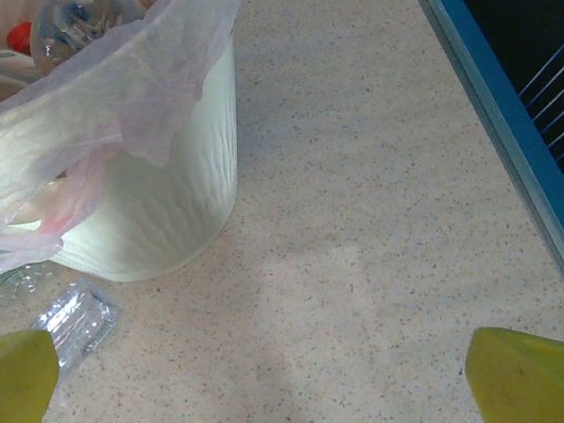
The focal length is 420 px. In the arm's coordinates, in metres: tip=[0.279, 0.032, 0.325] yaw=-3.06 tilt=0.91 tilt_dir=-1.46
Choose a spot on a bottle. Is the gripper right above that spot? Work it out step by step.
Bottle: at (77, 15)
Where the gripper would land: (273, 385)
Gap right in the picture ≈ -0.086 m
Gap up in the picture ≈ 0.152 m
Picture right, in the arm's axes = (cos(yaw), sin(yaw)) = (cos(-3.06), sin(-3.06)) = (-0.997, -0.082)
Picture up, in the arm's axes = (-sin(yaw), cos(yaw)) = (0.082, -0.997)
Move = gap right * picture right + gap up * picture up = -0.086 * (-0.997, -0.082) + 0.152 * (0.082, -0.997) = (0.098, -0.144) m
Target = tip + move = (0.279, 0.032) + (0.098, -0.144) = (0.377, -0.112) m
Distance to move = sqrt(0.098^2 + (-0.144)^2) = 0.174 m
Lined up (within 0.02 m)? 0.174 >= 0.02, so no
